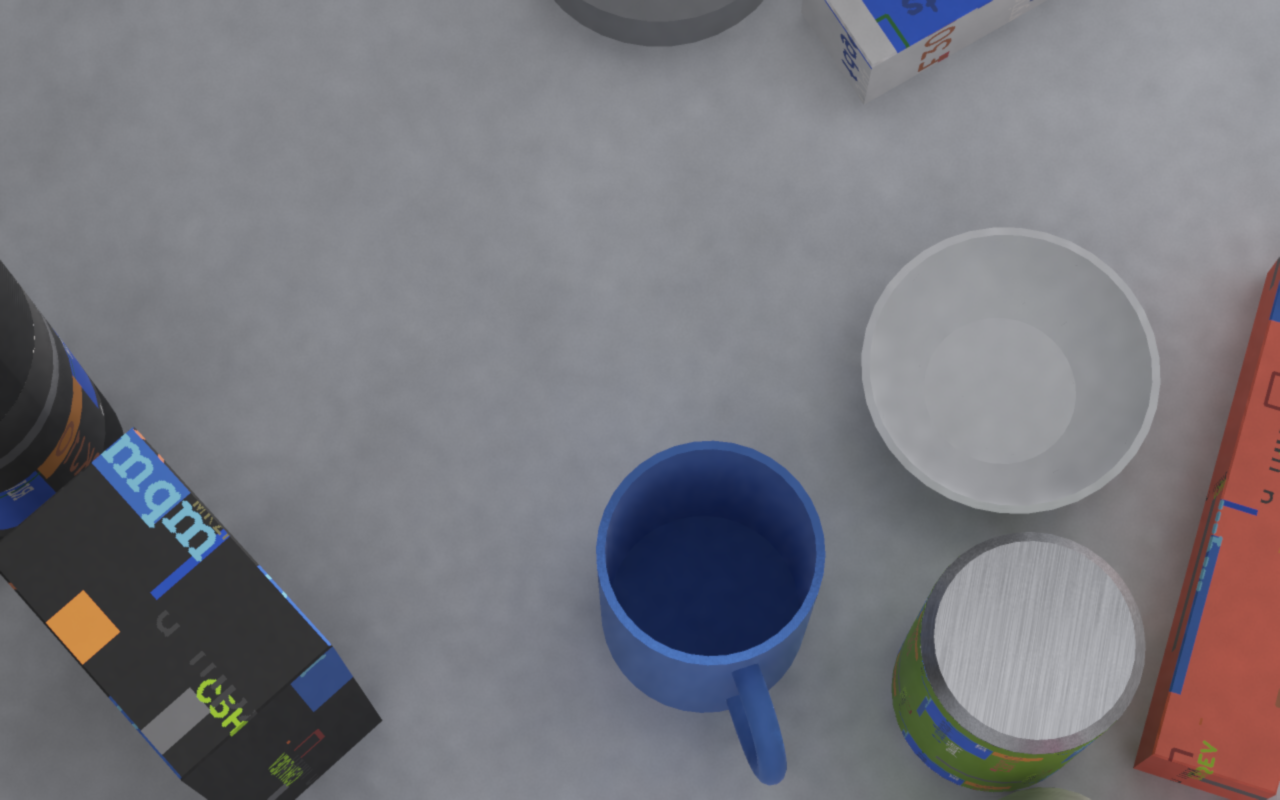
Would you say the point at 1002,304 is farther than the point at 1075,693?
Yes

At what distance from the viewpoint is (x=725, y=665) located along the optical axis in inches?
32.69

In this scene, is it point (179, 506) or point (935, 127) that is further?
point (935, 127)

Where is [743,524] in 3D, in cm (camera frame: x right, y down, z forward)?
(3.9, 4.7, 94.2)

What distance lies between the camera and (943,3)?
96.3 cm

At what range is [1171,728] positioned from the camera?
2.915 feet

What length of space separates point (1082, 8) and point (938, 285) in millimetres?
139

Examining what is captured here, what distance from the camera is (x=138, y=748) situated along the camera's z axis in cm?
92.4

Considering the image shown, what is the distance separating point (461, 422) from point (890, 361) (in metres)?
0.164

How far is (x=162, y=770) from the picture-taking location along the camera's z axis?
922mm

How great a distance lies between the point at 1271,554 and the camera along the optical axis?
90.5 centimetres

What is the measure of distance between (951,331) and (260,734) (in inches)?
12.60

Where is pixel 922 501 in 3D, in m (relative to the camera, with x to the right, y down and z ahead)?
(0.107, 0.038, 0.949)

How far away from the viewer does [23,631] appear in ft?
3.071

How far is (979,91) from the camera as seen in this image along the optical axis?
0.994 metres

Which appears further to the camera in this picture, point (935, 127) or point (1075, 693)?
point (935, 127)

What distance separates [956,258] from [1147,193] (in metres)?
0.090
